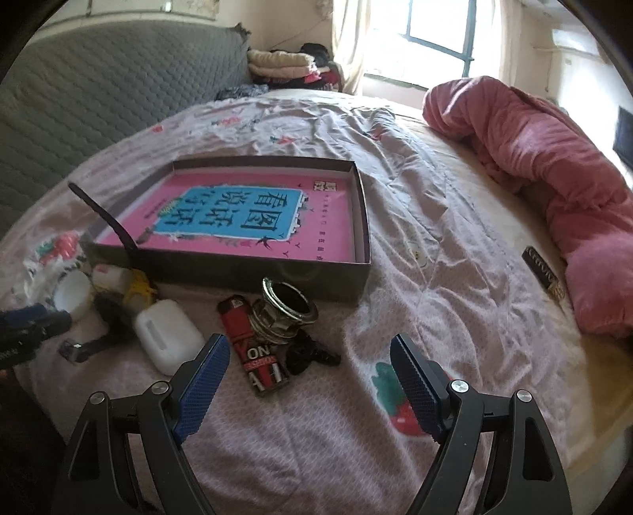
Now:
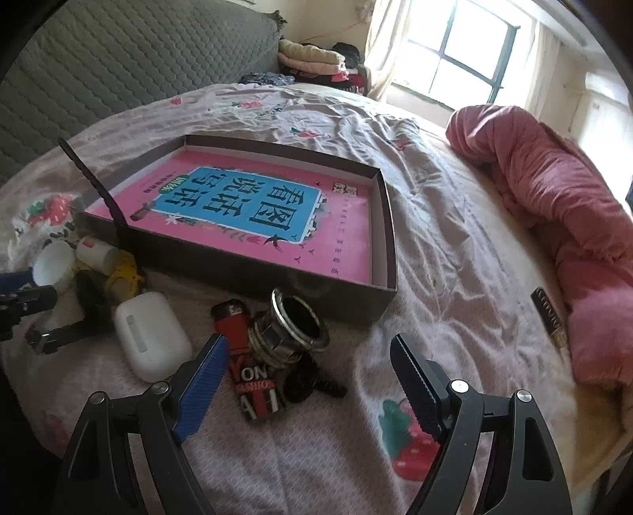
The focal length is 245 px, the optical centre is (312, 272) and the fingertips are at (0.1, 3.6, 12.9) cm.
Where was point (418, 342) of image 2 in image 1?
[401, 308]
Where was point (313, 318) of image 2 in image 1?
[302, 298]
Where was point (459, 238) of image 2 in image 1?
[439, 211]
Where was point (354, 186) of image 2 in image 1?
[333, 182]
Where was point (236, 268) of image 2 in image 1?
[234, 269]
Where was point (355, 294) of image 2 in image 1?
[338, 274]
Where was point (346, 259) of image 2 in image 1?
[329, 246]
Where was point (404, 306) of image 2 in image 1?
[384, 278]
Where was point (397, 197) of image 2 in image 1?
[374, 184]
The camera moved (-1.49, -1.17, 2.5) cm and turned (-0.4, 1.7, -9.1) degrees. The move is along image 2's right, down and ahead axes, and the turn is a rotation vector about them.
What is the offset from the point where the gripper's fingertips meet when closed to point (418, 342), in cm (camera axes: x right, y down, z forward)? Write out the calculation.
Same point in image 1: (401, 308)
Lens distortion: too large to triangulate
Depth ≈ 14.6 cm
Right of the camera ≈ 7.0 cm
Down from the camera ≈ 4.6 cm
From the fingertips = (right, down, depth) - fingertips = (7.0, 4.6, 14.6) - (0.1, 3.6, 12.9) = (6.9, 1.0, 1.7) cm
Between the fingers? no
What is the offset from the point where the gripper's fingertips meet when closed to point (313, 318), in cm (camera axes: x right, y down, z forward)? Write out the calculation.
Same point in image 1: (302, 298)
Lens distortion: small
Corrected for the turn = (302, 298) rotated by (0.4, -1.7, 9.1) degrees = (291, 294)
Parallax in y = 294 - 318 = -24 px
Pixels from centre = 294 - 272 = 22 px
Depth = (focal length · move down - pixels from centre · move ahead) / parallax = (245 · (-1.17) - 22 · 2.5) / (-24) = (-286.65 - 55) / (-24) = -341.65 / (-24) = 14.2 cm
Right of the camera = (x - centre x) · depth / focal length = (313 - 312) · 14.2 / 245 = 0.1 cm
Down from the camera = (y - centre y) · depth / focal length = (318 - 272) · 14.2 / 245 = 2.7 cm
From the fingertips = (right, down, depth) - fingertips = (0.1, 2.7, 14.2) - (0.1, 3.6, 12.9) = (0.0, -0.9, 1.3) cm
Between the fingers? maybe
